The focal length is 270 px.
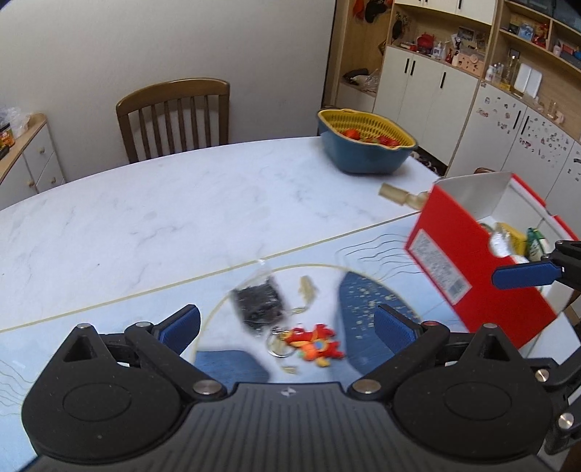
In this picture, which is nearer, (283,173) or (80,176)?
(283,173)

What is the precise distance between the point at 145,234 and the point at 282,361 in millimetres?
243

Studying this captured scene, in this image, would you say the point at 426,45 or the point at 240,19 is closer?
the point at 240,19

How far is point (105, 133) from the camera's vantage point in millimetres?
882

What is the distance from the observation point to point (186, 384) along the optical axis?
61mm

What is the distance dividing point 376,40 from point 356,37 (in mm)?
232

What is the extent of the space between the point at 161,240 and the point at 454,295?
37.6 centimetres

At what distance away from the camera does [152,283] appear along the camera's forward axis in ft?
0.923

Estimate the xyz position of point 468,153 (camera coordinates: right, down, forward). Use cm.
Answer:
(139.1, -67.9, 167.3)

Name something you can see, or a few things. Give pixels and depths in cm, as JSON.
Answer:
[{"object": "beige bottle", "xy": [401, 196], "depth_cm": 43.0}, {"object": "wooden chair", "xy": [174, 116], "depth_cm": 96.6}, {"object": "red-and-white cardboard box", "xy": [468, 261], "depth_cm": 25.5}]

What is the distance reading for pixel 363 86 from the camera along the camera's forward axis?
8.014ft

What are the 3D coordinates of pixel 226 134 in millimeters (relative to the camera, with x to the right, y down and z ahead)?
(-263, -457, 1078)

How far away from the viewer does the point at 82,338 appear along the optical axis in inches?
2.91

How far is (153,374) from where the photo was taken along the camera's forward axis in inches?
2.40

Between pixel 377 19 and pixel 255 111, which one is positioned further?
pixel 377 19

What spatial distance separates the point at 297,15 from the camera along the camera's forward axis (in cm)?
89.3

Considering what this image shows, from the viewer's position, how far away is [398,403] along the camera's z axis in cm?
5.0

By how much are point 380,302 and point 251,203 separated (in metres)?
0.228
